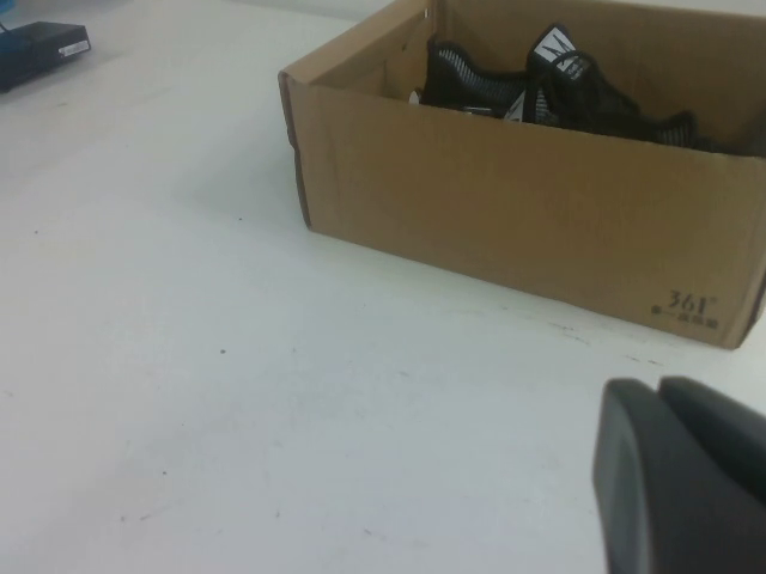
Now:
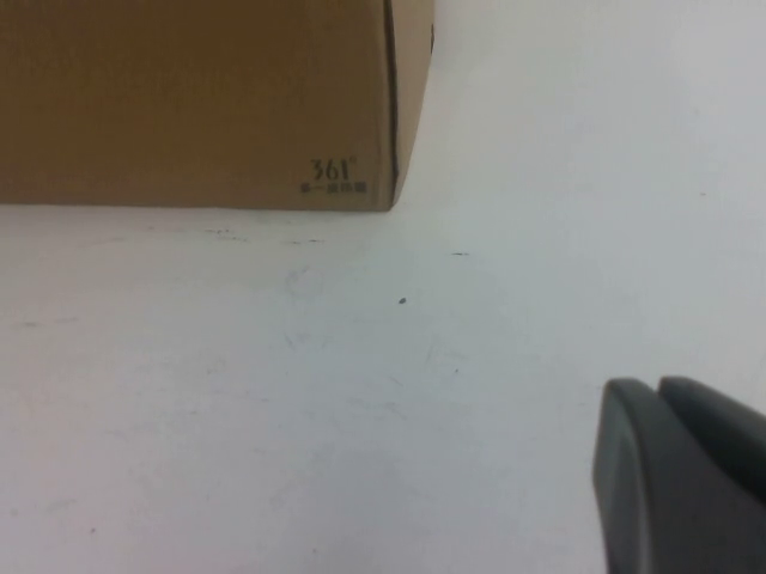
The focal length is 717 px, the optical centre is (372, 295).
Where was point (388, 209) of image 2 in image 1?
[733, 349]
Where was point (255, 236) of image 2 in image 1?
[597, 340]
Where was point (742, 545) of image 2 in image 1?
on the gripper
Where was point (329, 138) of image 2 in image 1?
[696, 277]
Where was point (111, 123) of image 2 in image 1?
[499, 220]
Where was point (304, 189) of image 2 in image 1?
[655, 311]
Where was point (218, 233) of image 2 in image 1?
[562, 329]
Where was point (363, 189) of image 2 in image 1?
[714, 326]
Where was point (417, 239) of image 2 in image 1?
[759, 388]
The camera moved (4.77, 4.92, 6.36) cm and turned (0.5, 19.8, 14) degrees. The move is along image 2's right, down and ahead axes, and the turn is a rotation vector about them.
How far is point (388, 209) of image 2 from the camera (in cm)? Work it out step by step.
In image 1: (733, 349)
Lens distortion: small
With the camera's turn undone = (733, 349) rotated by (-0.5, -19.8, -14) degrees = (464, 298)
Shift in y = 298 - 209 = 89 px
Pixels from centre = 298 - 295 = 3 px
Depth = (focal length * move down - pixels from centre * move ahead) / shift = (717 * 4.92 - 3 * 6.36) / 89 = (3527.64 - 19.08) / 89 = 3508.56 / 89 = 39.4 cm
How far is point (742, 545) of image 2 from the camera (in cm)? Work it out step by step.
In image 1: it moves with the camera, so can't triangulate
Depth by eye ~ 7.3 cm
